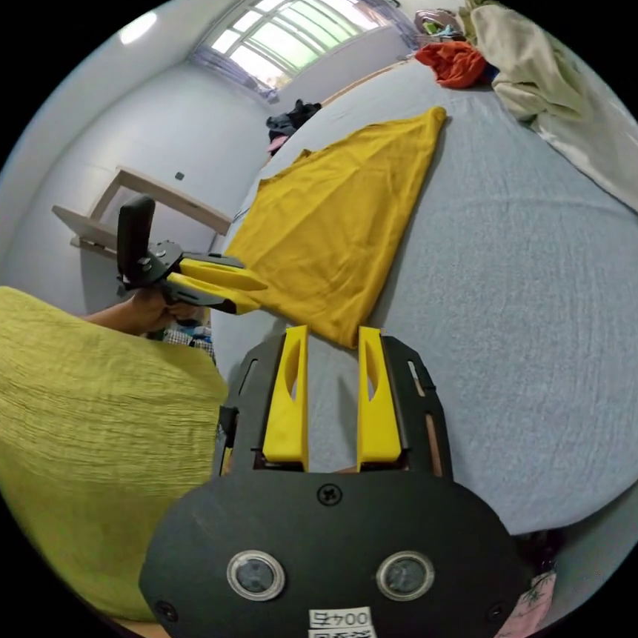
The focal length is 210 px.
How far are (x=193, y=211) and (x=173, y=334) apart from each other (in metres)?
2.256

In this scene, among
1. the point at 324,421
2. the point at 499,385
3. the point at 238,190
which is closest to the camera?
the point at 499,385

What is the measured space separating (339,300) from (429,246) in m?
0.132

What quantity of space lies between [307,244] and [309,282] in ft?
0.269

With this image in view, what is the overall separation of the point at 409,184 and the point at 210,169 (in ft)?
12.671

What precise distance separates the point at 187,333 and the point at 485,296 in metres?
2.201

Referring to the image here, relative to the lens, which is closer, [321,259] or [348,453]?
[348,453]

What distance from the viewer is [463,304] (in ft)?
0.560

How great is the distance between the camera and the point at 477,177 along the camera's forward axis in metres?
0.186

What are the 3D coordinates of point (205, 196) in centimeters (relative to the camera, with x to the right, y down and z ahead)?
(-182.7, -197.1, 274.2)

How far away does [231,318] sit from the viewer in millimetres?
542

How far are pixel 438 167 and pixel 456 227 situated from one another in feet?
0.423

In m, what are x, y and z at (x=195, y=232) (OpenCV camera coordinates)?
(-2.222, -1.575, 3.192)

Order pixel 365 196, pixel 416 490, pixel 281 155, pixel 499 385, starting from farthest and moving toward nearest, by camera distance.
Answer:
pixel 281 155 → pixel 365 196 → pixel 499 385 → pixel 416 490

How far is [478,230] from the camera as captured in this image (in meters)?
0.175

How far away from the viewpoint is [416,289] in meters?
0.211

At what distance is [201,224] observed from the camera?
3.186 meters

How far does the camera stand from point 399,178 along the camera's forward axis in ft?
0.848

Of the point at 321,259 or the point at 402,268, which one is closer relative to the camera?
the point at 402,268

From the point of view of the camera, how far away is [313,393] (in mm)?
267

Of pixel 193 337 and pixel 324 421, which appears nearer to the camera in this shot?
pixel 324 421

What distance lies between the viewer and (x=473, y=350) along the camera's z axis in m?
0.151

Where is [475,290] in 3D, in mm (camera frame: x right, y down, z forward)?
(151, -31, 165)
